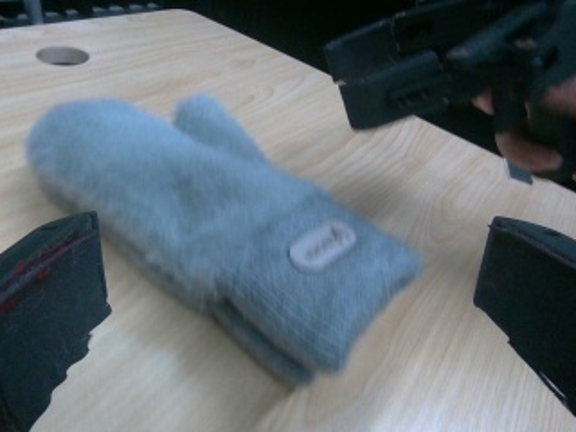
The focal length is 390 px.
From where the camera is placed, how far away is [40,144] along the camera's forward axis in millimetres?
197

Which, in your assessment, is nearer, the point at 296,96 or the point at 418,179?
the point at 418,179

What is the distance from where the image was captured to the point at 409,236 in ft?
0.973

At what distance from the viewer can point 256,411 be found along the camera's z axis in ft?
0.572

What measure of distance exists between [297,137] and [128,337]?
241mm

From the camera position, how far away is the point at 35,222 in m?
0.220

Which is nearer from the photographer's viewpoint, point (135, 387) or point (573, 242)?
point (573, 242)

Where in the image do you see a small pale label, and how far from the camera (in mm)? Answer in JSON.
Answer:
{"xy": [323, 245], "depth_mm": 174}

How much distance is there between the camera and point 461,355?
0.226 m

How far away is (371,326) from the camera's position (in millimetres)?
226

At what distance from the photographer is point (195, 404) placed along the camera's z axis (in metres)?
0.169

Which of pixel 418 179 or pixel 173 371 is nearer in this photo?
pixel 173 371

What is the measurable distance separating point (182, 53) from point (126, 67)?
81 mm

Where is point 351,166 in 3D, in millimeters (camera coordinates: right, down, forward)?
(56, -44, 352)

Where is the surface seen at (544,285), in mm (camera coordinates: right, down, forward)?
(49, 13, 79)

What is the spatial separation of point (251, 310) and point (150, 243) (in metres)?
0.061

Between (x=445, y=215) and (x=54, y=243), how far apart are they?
0.310m

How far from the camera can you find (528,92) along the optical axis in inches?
6.33
